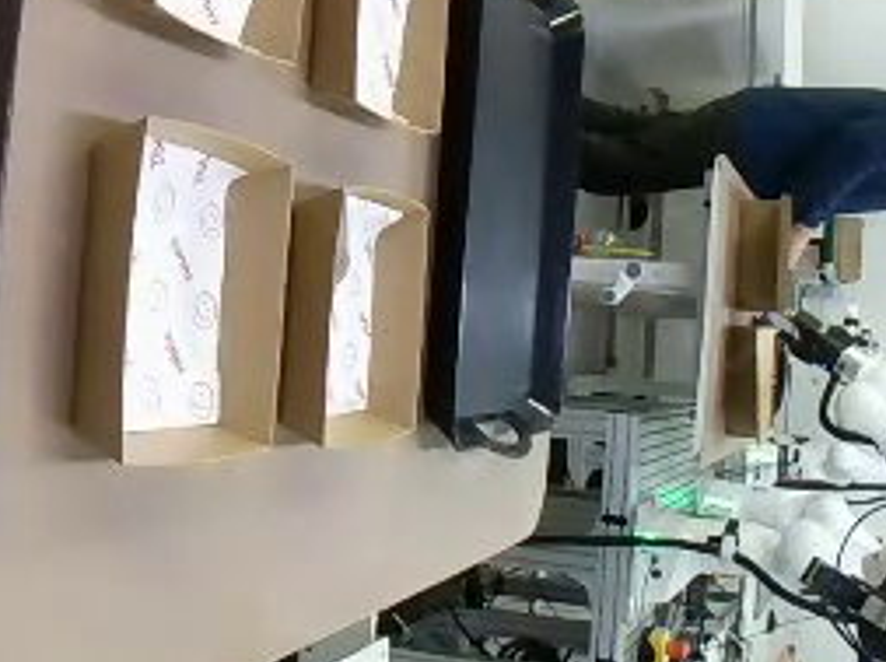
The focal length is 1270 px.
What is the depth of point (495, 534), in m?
1.103
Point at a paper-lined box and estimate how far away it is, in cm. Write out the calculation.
Pixel: (183, 288)
Edges: (172, 463), (194, 127)
Span in the image = sqrt((194 - 172)^2 + (463 - 127)^2) = 337 px
Real span: about 15.7 cm
Depth = focal length * real span / span in the image = 1270 * 15.7 / 337 = 59.2 cm
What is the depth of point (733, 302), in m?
2.522
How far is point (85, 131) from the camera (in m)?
0.515
